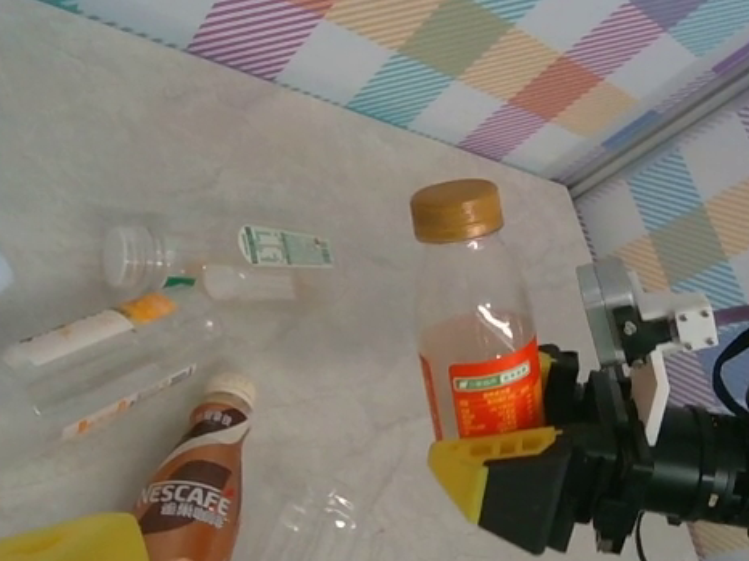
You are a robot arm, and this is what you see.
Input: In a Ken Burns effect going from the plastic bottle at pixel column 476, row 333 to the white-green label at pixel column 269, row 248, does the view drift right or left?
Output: left
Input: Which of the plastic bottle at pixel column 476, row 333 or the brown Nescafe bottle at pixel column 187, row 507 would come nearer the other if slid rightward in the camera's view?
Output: the brown Nescafe bottle
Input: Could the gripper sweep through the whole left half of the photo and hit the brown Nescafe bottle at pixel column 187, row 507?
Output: yes
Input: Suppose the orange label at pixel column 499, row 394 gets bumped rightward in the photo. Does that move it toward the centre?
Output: no
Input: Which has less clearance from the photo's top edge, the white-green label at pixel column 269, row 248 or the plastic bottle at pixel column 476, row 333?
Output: the white-green label
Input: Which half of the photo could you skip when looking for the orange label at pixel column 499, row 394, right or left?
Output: left
